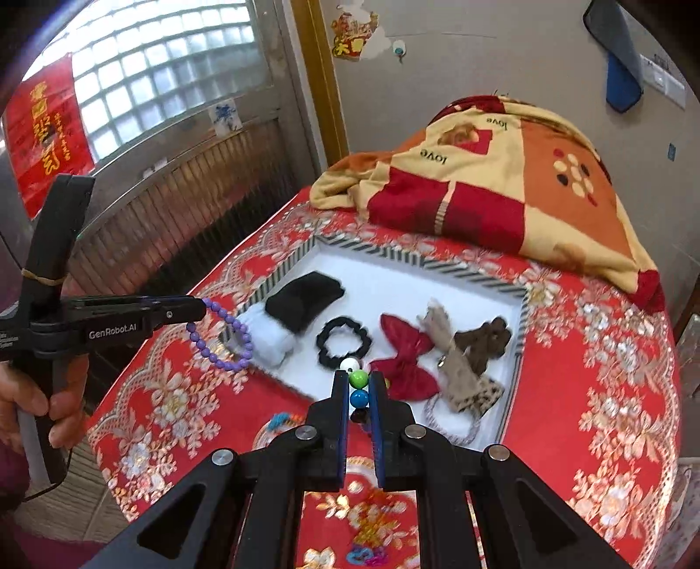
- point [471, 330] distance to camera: 28.3 centimeters
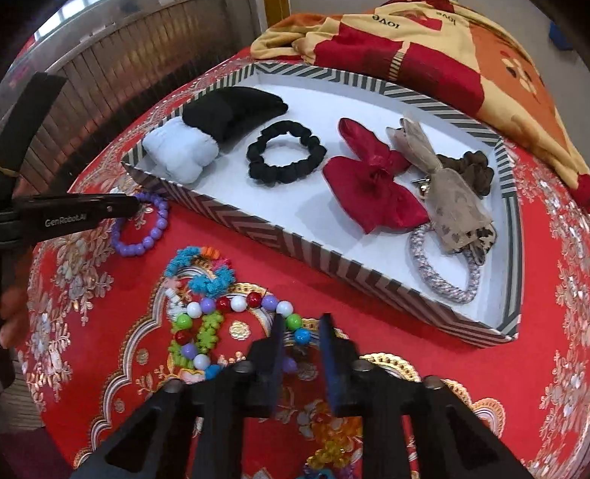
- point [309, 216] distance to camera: 15.9 centimeters
